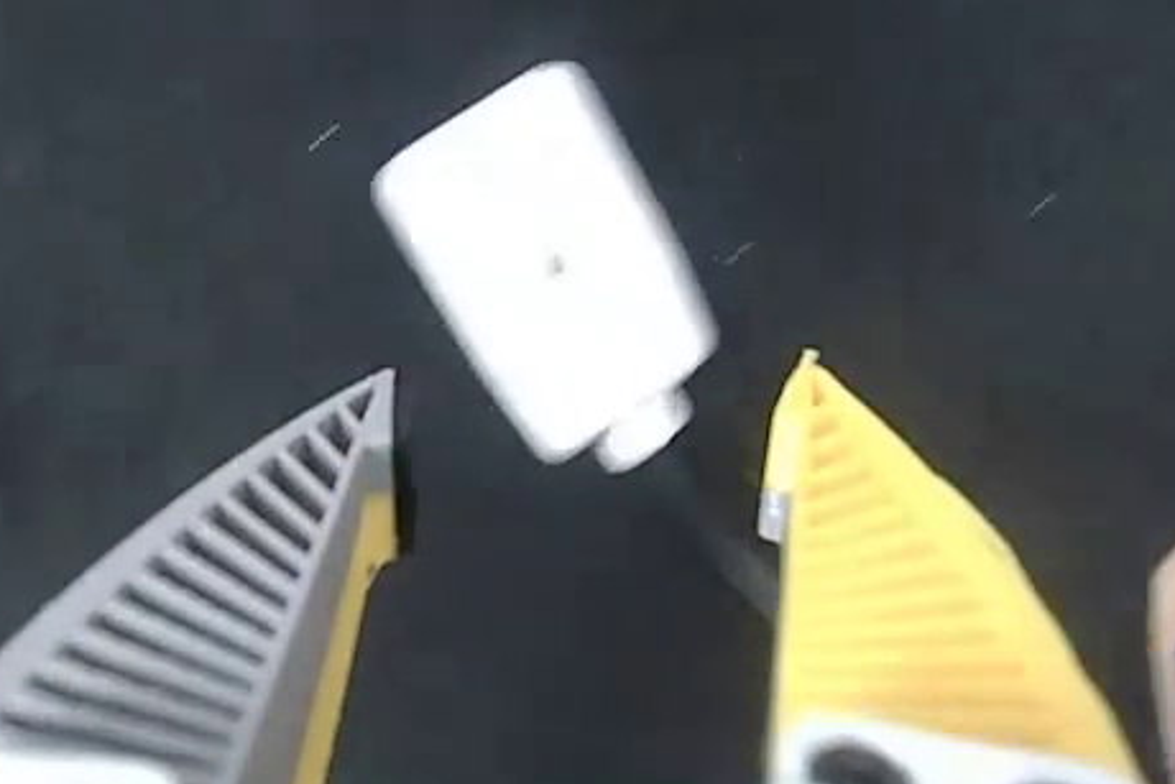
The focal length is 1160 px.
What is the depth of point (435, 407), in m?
0.18
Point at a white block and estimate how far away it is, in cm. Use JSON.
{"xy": [545, 254], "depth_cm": 18.1}
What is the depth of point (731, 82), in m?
0.19
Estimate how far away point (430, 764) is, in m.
0.18
